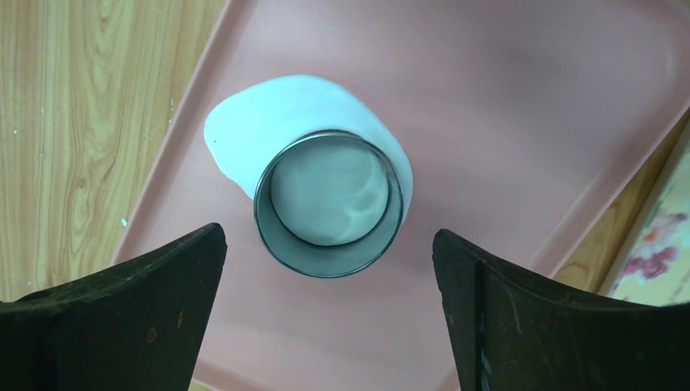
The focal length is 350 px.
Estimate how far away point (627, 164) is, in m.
0.193
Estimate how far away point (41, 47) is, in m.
0.175
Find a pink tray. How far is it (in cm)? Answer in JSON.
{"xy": [529, 122], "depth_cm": 18.6}
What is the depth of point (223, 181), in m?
0.194
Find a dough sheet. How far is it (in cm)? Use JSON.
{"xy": [268, 106], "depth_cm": 18.1}
